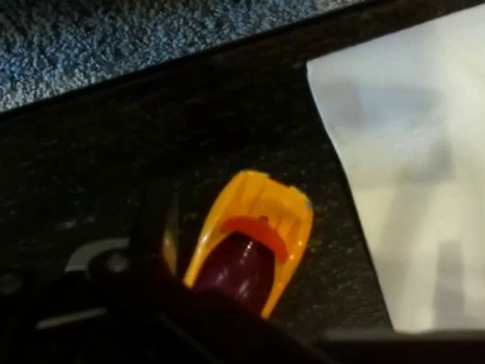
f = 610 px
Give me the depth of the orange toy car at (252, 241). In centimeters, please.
17.4 cm
